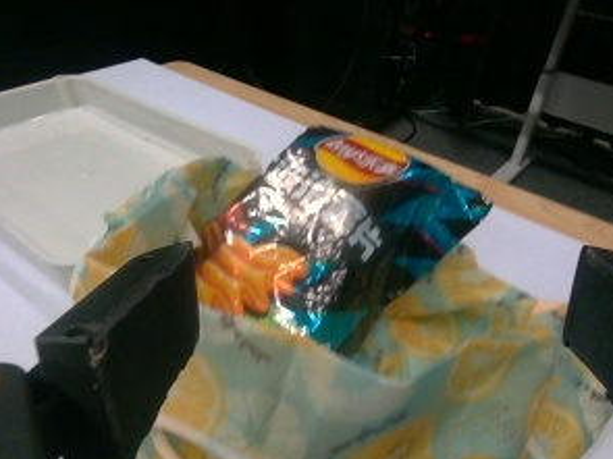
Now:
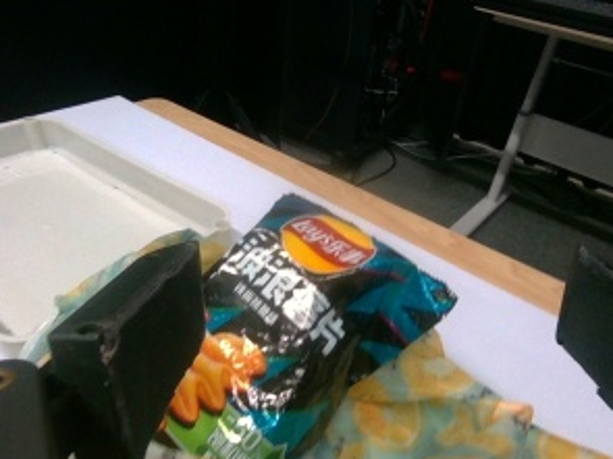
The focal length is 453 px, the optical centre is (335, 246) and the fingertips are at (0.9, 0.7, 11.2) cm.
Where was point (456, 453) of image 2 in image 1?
[497, 337]
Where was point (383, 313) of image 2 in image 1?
[417, 227]
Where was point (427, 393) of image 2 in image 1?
[463, 300]
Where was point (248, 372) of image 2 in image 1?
[290, 277]
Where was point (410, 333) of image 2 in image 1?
[445, 242]
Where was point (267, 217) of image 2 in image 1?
[300, 137]
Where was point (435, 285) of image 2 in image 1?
[469, 194]
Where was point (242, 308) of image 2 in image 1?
[281, 220]
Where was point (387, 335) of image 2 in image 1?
[422, 248]
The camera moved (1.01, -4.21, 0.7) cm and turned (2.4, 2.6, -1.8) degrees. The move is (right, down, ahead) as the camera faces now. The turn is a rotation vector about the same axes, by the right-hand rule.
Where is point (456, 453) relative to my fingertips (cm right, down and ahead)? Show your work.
Match in image 1: (497, 337)
Lens distortion: small
Corrected for the turn = (497, 337) rotated by (-2.4, -2.6, 1.8) degrees = (472, 360)
Disparity in y = 360 - 453 = -93 px
Pixels from centre = 360 - 246 = 114 px
Depth = (focal length * move down - pixels from centre * move ahead) / disparity = (453 * (-4.21) - 114 * 0.7) / (-93) = (-1907.13 - 79.8) / (-93) = -1986.93 / (-93) = 21.4 cm
Right of the camera = (x - centre x) * depth / focal length = (456 - 335) * 21.4 / 453 = 5.7 cm
Down from the camera = (y - centre y) * depth / focal length = (453 - 246) * 21.4 / 453 = 9.8 cm
From the fingertips = (right, down, depth) - fingertips = (5.7, 9.8, 21.4) - (0.9, 0.7, 11.2) = (4.8, 9.1, 10.2) cm
Between the fingers? no
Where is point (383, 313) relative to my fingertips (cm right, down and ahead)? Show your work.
Match in image 1: (417, 227)
Lens distortion: small
Corrected for the turn = (417, 227) rotated by (-2.4, -2.6, 1.8) degrees = (396, 248)
Disparity in y = 248 - 313 = -65 px
Pixels from centre = 248 - 246 = 2 px
Depth = (focal length * move down - pixels from centre * move ahead) / disparity = (453 * (-4.21) - 2 * 0.7) / (-65) = (-1907.13 - 1.4) / (-65) = -1908.53 / (-65) = 29.4 cm
Right of the camera = (x - centre x) * depth / focal length = (383 - 335) * 29.4 / 453 = 3.1 cm
Down from the camera = (y - centre y) * depth / focal length = (313 - 246) * 29.4 / 453 = 4.3 cm
From the fingertips = (right, down, depth) - fingertips = (3.1, 4.3, 29.4) - (0.9, 0.7, 11.2) = (2.2, 3.6, 18.2) cm
Between the fingers? no
